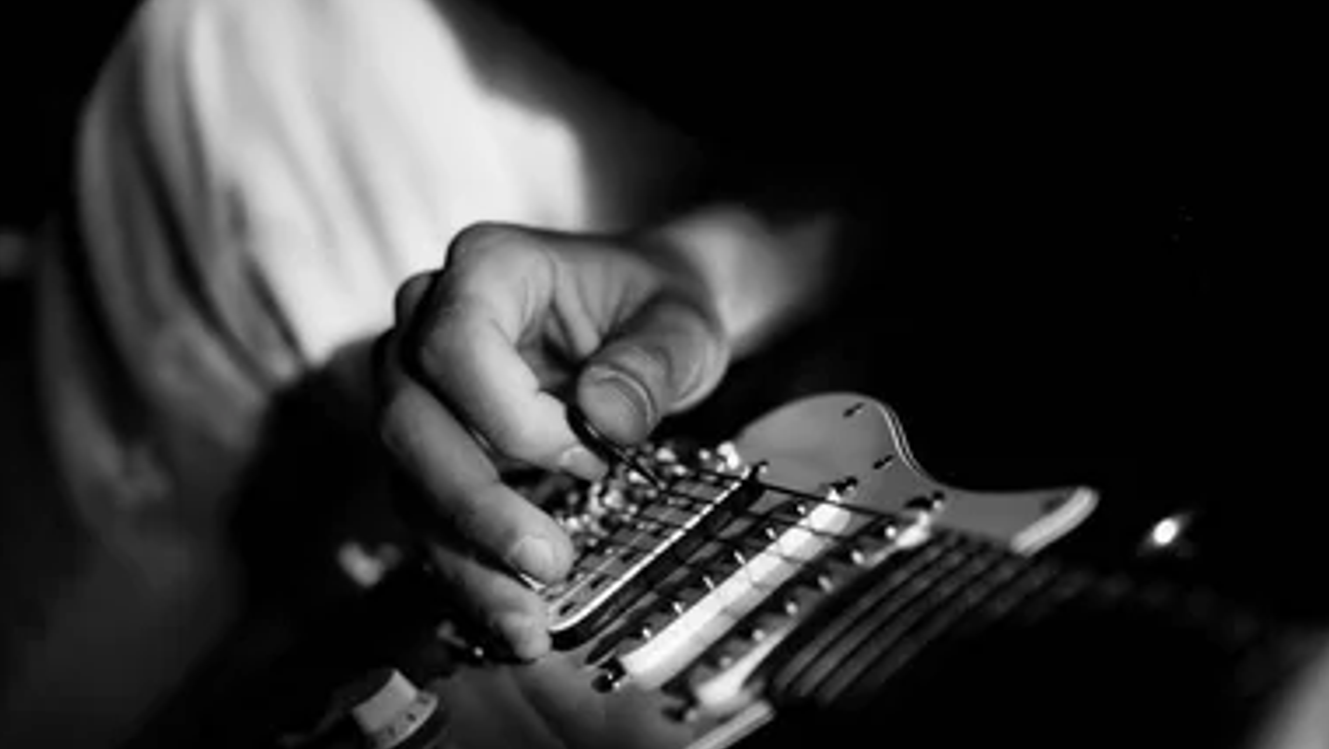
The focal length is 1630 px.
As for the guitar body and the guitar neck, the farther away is the guitar body.
